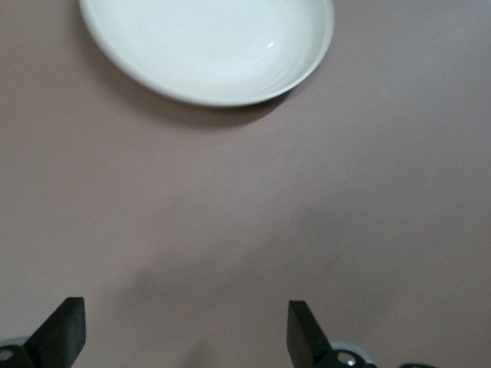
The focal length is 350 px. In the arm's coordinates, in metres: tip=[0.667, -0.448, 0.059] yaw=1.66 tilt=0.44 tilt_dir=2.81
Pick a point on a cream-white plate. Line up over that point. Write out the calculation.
Cream-white plate: pixel (207, 36)
Where the gripper would land: (175, 312)
Error right in the picture ≈ 0.023 m
Error up in the picture ≈ 0.216 m
Picture right, in the arm's axes = (cos(yaw), sin(yaw)) = (cos(1.66), sin(1.66)) = (-0.089, 0.996)
Picture up, in the arm's axes = (-sin(yaw), cos(yaw)) = (-0.996, -0.089)
Move = error right × picture right + error up × picture up = 0.023 × (-0.089, 0.996) + 0.216 × (-0.996, -0.089) = (-0.217, 0.004) m
Goal = tip + move = (0.667, -0.448) + (-0.217, 0.004) = (0.450, -0.444) m
Distance to move = √((-0.217)² + 0.004²) = 0.217 m
Already lined up (within 0.02 m)? 0.217 ≥ 0.02, so no
